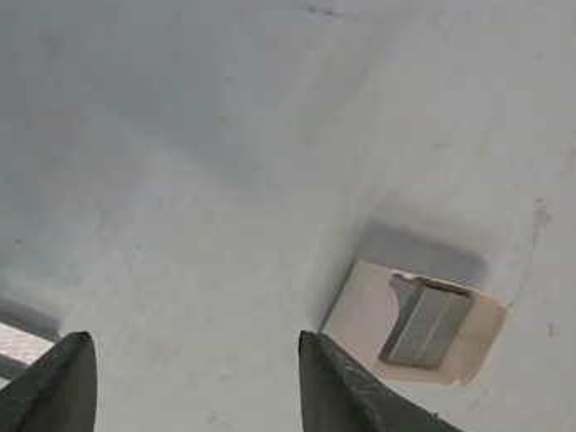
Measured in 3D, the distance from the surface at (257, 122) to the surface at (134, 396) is 7.7 centimetres.
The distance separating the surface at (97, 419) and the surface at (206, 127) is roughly 8.0 centimetres.
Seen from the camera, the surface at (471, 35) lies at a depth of 20.1 centimetres.
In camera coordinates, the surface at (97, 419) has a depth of 17.9 centimetres.
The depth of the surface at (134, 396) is 18.2 centimetres.
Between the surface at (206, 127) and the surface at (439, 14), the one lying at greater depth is the surface at (439, 14).
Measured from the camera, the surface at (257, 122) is 17.2 centimetres away.
